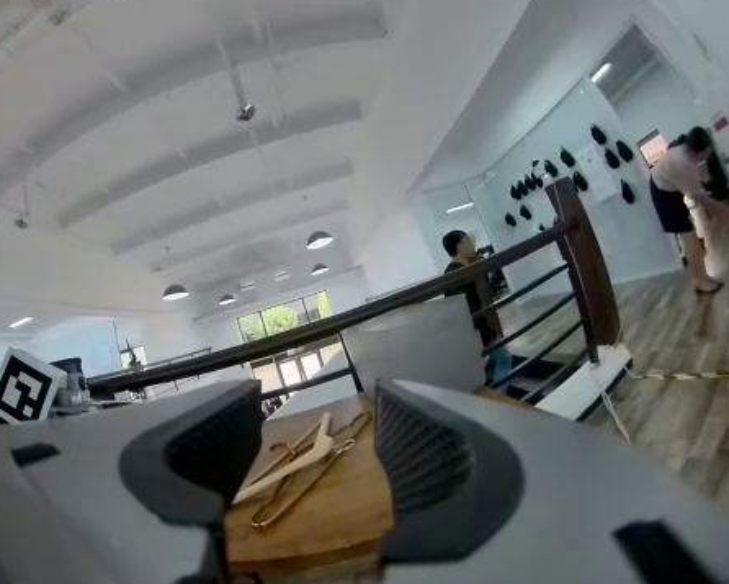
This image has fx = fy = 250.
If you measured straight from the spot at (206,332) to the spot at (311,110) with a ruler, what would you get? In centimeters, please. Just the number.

587

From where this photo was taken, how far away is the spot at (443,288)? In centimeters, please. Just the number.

111

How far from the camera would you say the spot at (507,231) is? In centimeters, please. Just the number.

408

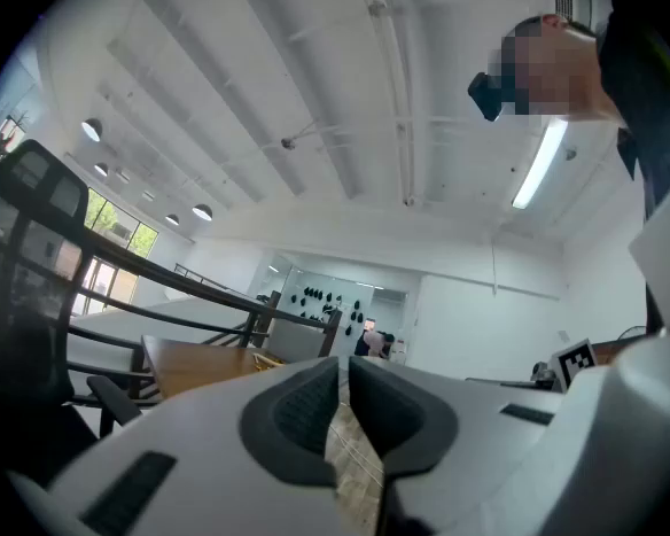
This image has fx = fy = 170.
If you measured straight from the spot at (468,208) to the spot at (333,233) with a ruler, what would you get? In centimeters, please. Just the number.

248

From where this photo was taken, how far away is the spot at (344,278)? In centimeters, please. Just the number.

489

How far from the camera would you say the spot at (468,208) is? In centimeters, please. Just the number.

243

